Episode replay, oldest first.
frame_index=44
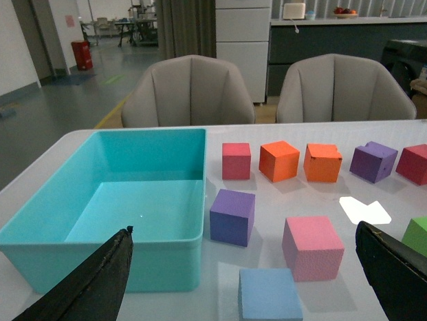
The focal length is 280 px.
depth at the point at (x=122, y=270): 3.5 inches
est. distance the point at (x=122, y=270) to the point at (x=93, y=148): 20.6 inches
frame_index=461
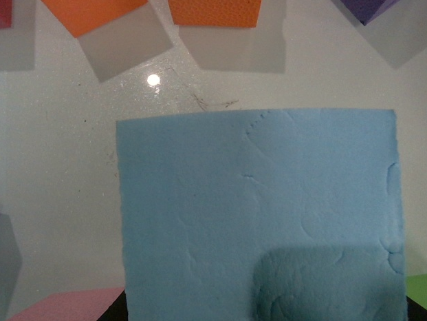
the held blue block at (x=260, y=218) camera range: 2.2 inches
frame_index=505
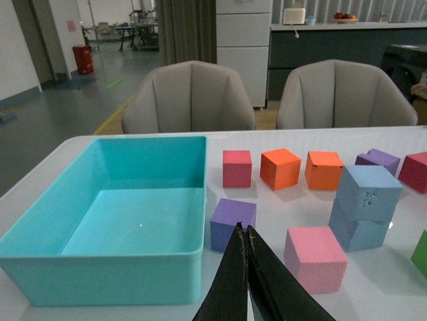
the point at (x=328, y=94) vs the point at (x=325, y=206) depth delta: 19.8 inches
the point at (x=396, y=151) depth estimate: 28.6 inches
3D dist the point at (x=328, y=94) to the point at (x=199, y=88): 19.0 inches
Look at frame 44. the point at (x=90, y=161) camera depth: 21.4 inches
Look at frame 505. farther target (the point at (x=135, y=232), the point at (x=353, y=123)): the point at (x=353, y=123)
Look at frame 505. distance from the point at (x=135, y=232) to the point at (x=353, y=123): 35.4 inches
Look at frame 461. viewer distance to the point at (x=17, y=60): 8.1 inches
